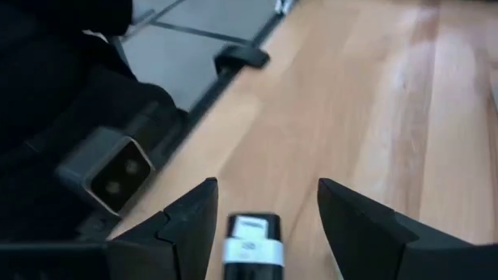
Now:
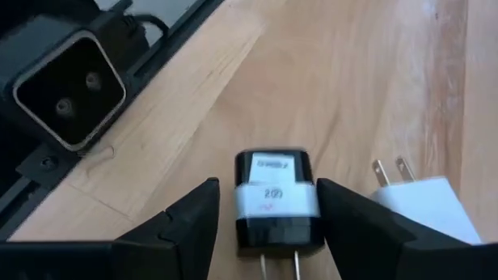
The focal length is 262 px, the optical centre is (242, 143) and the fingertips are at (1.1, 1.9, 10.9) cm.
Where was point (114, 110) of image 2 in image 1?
[143, 184]
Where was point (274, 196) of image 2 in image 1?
[250, 248]
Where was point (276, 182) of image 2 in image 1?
[252, 238]
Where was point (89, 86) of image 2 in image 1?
[128, 171]
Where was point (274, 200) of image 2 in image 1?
[249, 251]
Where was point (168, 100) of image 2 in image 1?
[184, 172]
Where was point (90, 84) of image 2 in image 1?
[129, 169]
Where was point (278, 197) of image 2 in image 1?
[252, 249]
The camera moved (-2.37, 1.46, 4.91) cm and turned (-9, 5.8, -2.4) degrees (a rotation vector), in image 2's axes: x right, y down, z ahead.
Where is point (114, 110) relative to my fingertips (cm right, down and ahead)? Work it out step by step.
Match in image 1: (143, 184)
Lens distortion: small
With the camera's turn undone = (143, 184) rotated by (9, -5.8, 2.4) degrees = (112, 139)
Parallax in y = 139 - 110 = 29 px
Pixels from centre = 139 - 143 = -4 px
Depth = (focal length × move down - pixels from centre × move ahead) / parallax = (262 × 1.46 - (-4) × 4.91) / 29 = (382.52 - (-19.64)) / 29 = 402.16 / 29 = 13.9 cm
Right of the camera = (x - centre x) × depth / focal length = (114 - 242) × 13.9 / 262 = -6.8 cm
Down from the camera = (y - centre y) × depth / focal length = (110 - 143) × 13.9 / 262 = -1.8 cm
From the fingertips = (right, down, depth) - fingertips = (-6.8, -1.8, 13.9) - (1.1, 1.9, 10.9) = (-7.9, -3.7, 3.0) cm
Between the fingers? no
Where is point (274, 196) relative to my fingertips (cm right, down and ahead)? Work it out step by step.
Match in image 1: (250, 248)
Lens distortion: small
With the camera's turn undone = (250, 248) rotated by (9, -5.8, 2.4) degrees = (220, 203)
Parallax in x = 220 - 274 = -54 px
Pixels from centre = 220 - 242 = -22 px
Depth = (focal length × move right - pixels from centre × move ahead) / parallax = (262 × (-2.37) - (-22) × 4.91) / (-54) = (-620.94 - (-108.02)) / (-54) = -512.92 / (-54) = 9.5 cm
Right of the camera = (x - centre x) × depth / focal length = (274 - 242) × 9.5 / 262 = 1.2 cm
Down from the camera = (y - centre y) × depth / focal length = (196 - 143) × 9.5 / 262 = 1.9 cm
From the fingertips = (right, down, depth) - fingertips = (1.2, 1.9, 9.5) - (1.1, 1.9, 10.9) = (0.1, 0.0, -1.4) cm
Between the fingers? yes
